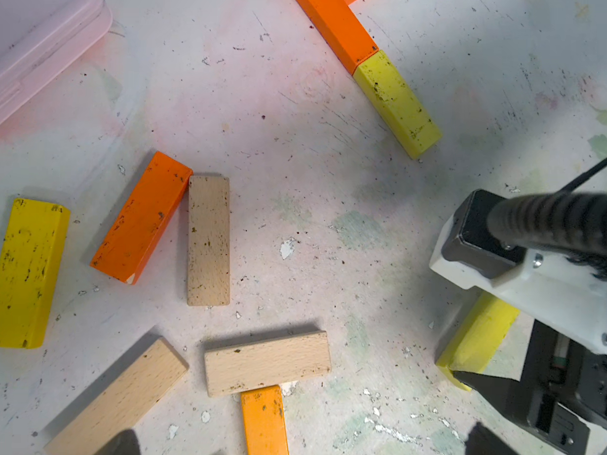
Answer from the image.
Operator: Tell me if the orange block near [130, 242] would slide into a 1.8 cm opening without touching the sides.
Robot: No
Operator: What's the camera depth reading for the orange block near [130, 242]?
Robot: About 22.7 cm
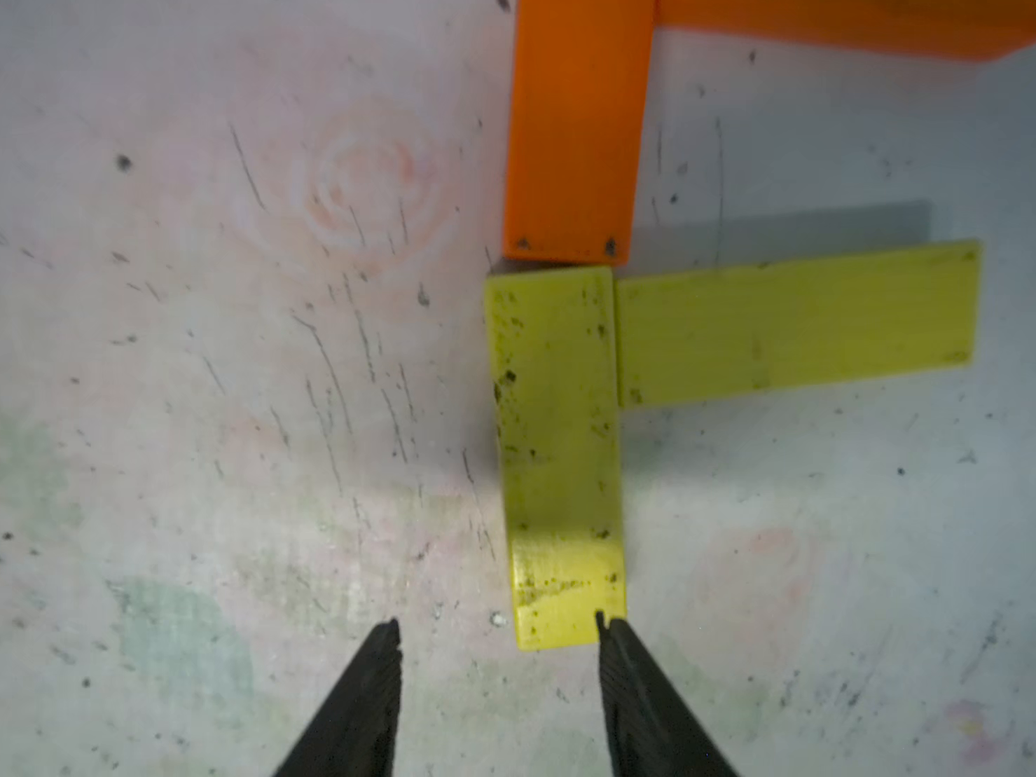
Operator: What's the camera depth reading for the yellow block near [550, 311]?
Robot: About 10.9 cm
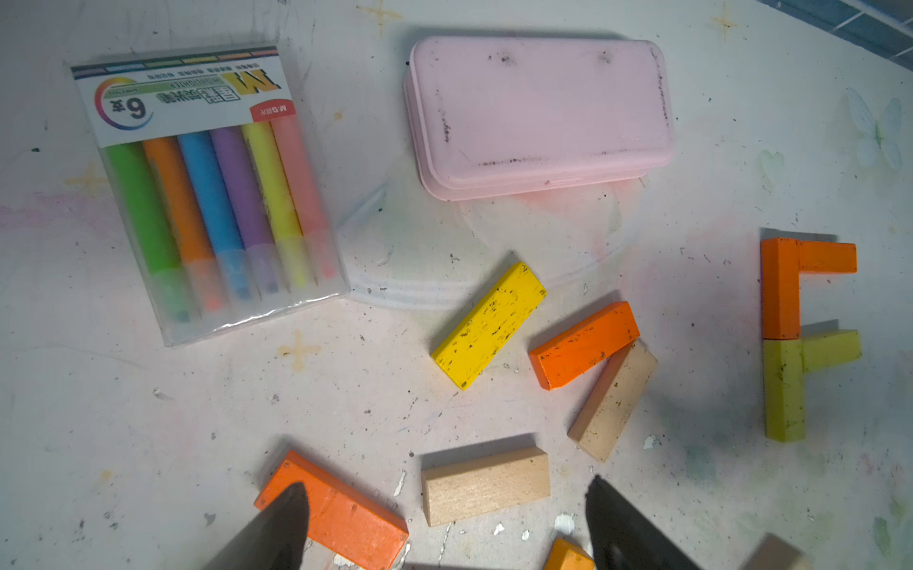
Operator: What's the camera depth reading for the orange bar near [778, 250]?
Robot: About 29.6 cm
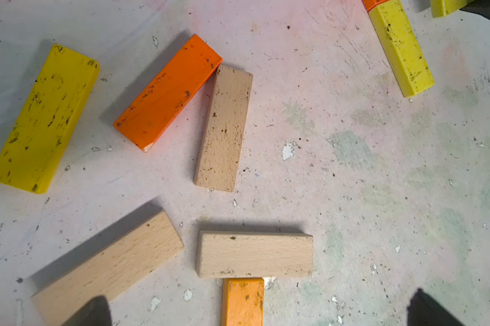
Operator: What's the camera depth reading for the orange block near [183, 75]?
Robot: About 23.0 cm
